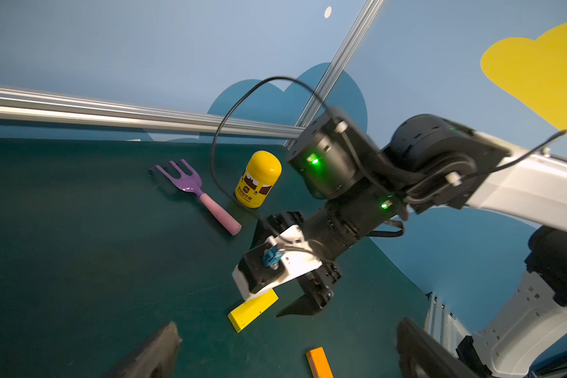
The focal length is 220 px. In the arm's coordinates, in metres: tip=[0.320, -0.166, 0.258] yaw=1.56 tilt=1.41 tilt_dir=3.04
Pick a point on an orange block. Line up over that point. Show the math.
Orange block: pixel (315, 363)
Where the gripper would land: below the image
Error right in the image ≈ 0.185 m
Error up in the image ≈ 0.077 m
Image right, in the arm's axes = (cos(yaw), sin(yaw)) = (cos(1.56), sin(1.56)) = (0.011, 1.000)
Image up, in the arm's axes = (-sin(yaw), cos(yaw)) = (-1.000, 0.011)
Move = error right · image right + error up · image up = 0.185 · (0.011, 1.000) + 0.077 · (-1.000, 0.011) = (-0.075, 0.186) m
New position = tip + move = (0.320, -0.166) + (-0.075, 0.186) = (0.245, 0.020) m
Distance to move = √((-0.075)² + 0.186²) = 0.201 m
Already lined up (within 0.02 m)? 0.201 ≥ 0.02, so no
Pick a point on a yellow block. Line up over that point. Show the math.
Yellow block: pixel (248, 311)
Where the gripper would land: below the image
Error right in the image ≈ 0.066 m
Error up in the image ≈ 0.121 m
Image right, in the arm's axes = (cos(yaw), sin(yaw)) = (cos(1.56), sin(1.56)) = (0.011, 1.000)
Image up, in the arm's axes = (-sin(yaw), cos(yaw)) = (-1.000, 0.011)
Move = error right · image right + error up · image up = 0.066 · (0.011, 1.000) + 0.121 · (-1.000, 0.011) = (-0.120, 0.067) m
New position = tip + move = (0.320, -0.166) + (-0.120, 0.067) = (0.200, -0.099) m
Distance to move = √((-0.120)² + 0.067²) = 0.137 m
Already lined up (within 0.02 m)? 0.137 ≥ 0.02, so no
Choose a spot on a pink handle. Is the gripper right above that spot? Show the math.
Pink handle: pixel (230, 224)
Where the gripper would land: below the image
Error right in the image ≈ 0.004 m
Error up in the image ≈ 0.255 m
Image right, in the arm's axes = (cos(yaw), sin(yaw)) = (cos(1.56), sin(1.56)) = (0.011, 1.000)
Image up, in the arm's axes = (-sin(yaw), cos(yaw)) = (-1.000, 0.011)
Move = error right · image right + error up · image up = 0.004 · (0.011, 1.000) + 0.255 · (-1.000, 0.011) = (-0.255, 0.007) m
New position = tip + move = (0.320, -0.166) + (-0.255, 0.007) = (0.065, -0.159) m
Distance to move = √((-0.255)² + 0.007²) = 0.255 m
Lined up (within 0.02 m)? 0.255 ≥ 0.02, so no
